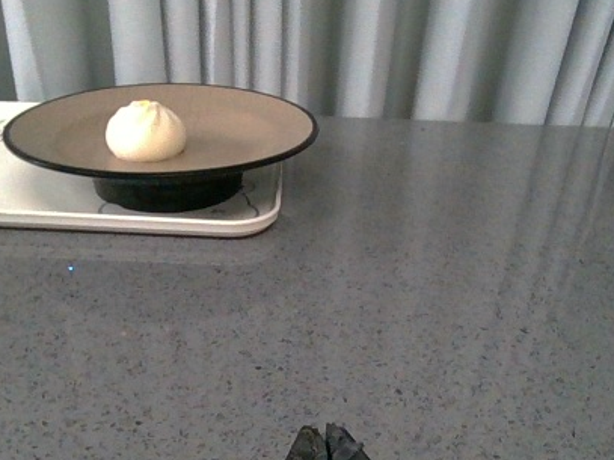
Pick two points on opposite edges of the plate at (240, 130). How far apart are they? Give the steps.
True size: about 20.2 cm
Edges: (8, 147), (305, 147)
Size in pixels = 305 - 8 = 297 px
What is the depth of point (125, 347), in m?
0.30
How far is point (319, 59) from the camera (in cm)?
66.6
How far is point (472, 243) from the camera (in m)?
0.41
